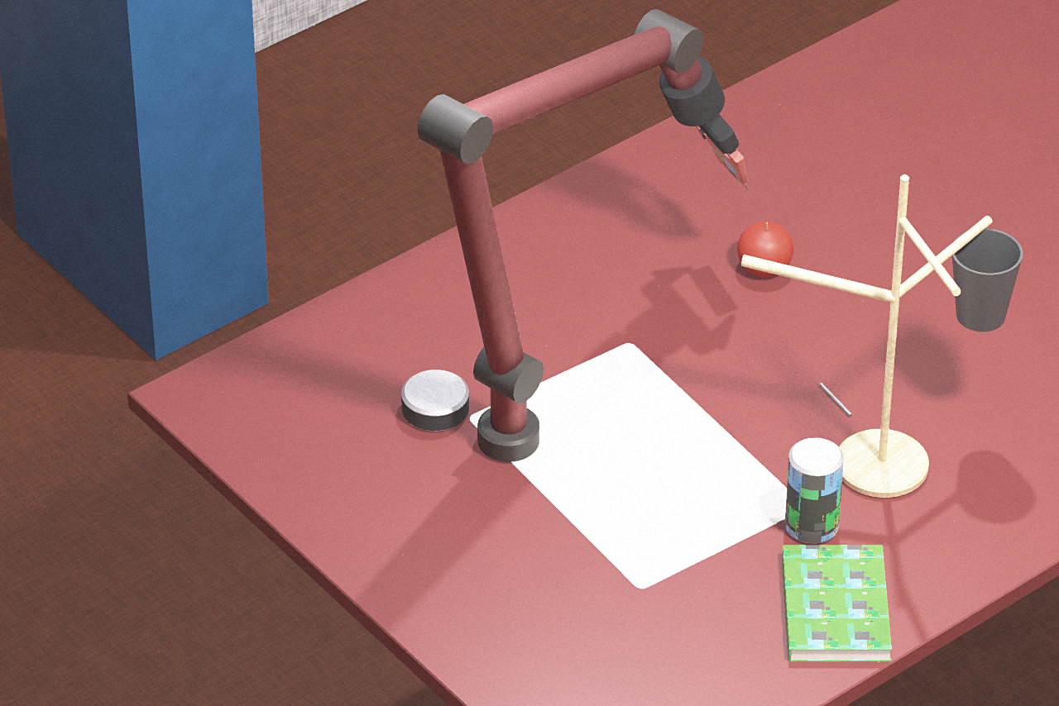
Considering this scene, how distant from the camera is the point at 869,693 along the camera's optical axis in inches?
233.08

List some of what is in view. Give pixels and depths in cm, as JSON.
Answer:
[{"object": "card", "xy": [725, 161], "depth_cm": 526.6}, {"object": "book", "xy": [836, 603], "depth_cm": 489.0}]

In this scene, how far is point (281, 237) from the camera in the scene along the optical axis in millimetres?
6677

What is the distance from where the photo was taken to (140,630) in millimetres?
6013

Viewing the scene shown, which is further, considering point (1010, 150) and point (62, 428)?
point (62, 428)

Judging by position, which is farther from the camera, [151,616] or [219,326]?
[219,326]

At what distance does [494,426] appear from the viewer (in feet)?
16.695

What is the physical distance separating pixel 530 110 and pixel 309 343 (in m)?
0.621

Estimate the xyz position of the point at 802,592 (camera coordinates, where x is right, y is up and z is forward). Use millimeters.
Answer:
(326, -286, 4904)

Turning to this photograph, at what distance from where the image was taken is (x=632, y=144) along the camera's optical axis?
557.0 cm

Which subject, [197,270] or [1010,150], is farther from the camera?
[197,270]

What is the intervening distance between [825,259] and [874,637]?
713 millimetres

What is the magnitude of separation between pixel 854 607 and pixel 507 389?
0.505 m

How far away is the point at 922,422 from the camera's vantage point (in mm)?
5156

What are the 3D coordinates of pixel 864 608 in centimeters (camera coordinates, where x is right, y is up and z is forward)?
(40.0, -30.4, 488.5)

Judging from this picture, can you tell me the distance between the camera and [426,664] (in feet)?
15.888

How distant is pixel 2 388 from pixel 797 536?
6.004 feet

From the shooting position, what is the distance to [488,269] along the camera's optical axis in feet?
15.943
